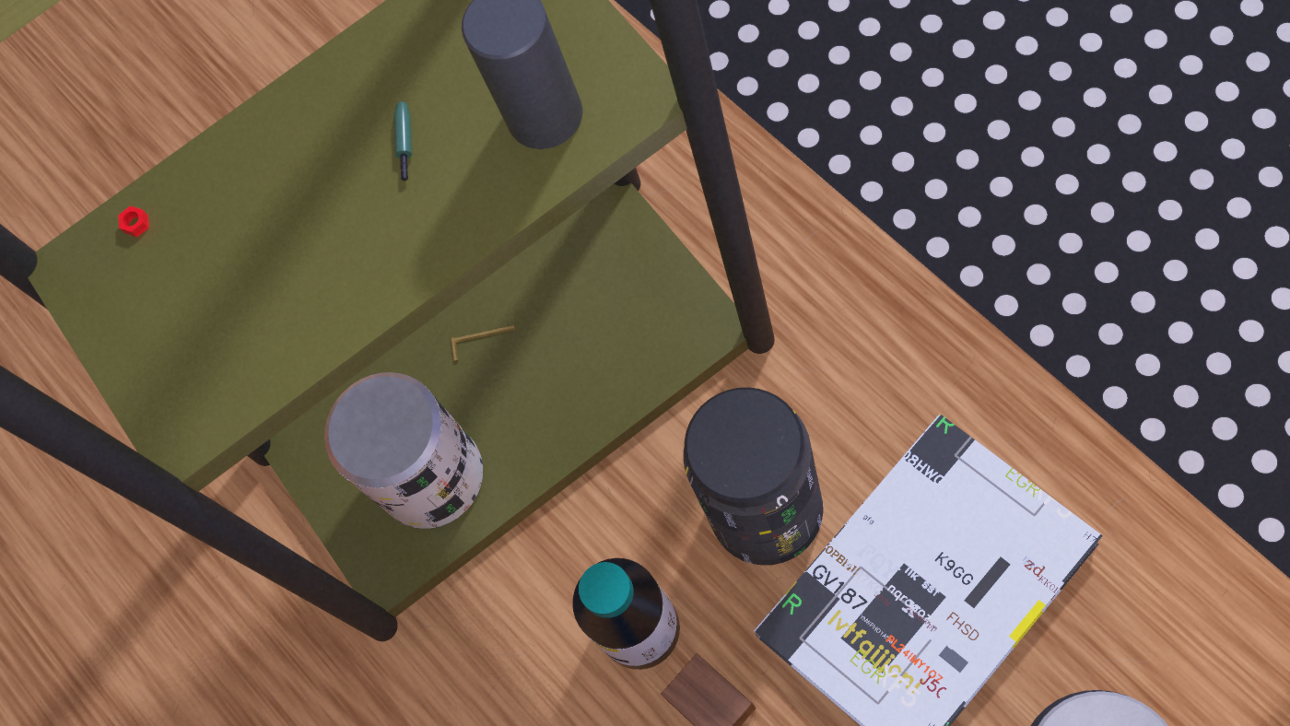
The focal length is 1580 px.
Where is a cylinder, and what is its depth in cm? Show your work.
Location: (523, 70)
Edges: (486, 84), (562, 54)
Size in pixels = sqrt((562 - 486)**2 + (84 - 54)**2) = 82 px
True size ~ 3.7 cm
Distance = focal length * true size / size in pixels = 1580 * 3.7 / 82 = 71.3 cm
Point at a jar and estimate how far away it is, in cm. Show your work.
Location: (754, 475)
Edges: (693, 489), (813, 464)
Size in pixels = sqrt((813 - 693)**2 + (489 - 464)**2) = 123 px
True size ~ 7.1 cm
Distance = focal length * true size / size in pixels = 1580 * 7.1 / 123 = 91.2 cm
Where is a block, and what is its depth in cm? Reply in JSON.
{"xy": [707, 696], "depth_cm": 97.7}
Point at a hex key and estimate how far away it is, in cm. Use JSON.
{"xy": [475, 335], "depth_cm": 109.1}
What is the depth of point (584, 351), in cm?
107.7
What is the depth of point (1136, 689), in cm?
96.1
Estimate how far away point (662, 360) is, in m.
1.066
